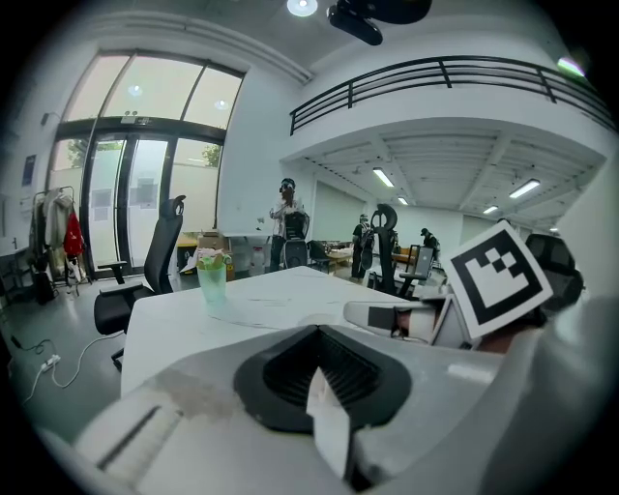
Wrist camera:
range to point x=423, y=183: 126.0 inches
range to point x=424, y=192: 152.4 inches
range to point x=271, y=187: 113.1 inches
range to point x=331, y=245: 175.8 inches
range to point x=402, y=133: 65.2 inches
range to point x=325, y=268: 148.5 inches
